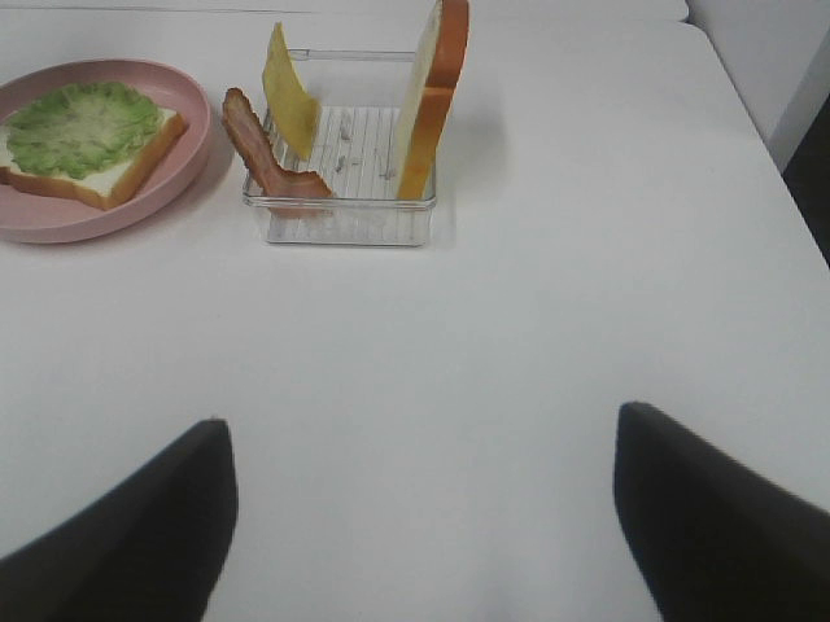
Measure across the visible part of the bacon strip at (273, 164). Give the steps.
Actual span ~ 7.9 cm
Opposite edges: (223, 110), (304, 198)
Span in pixels = sqrt((304 - 223)**2 + (198 - 110)**2) = 120 px
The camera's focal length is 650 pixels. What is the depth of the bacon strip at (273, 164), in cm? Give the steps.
Distance = focal length * actual span / span in pixels = 650 * 7.9 / 120 = 42.8 cm
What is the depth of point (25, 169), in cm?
48.9
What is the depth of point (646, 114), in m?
0.577
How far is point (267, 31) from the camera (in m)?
0.661
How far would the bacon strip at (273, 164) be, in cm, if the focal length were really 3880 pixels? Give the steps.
Distance = focal length * actual span / span in pixels = 3880 * 7.9 / 120 = 255.4 cm
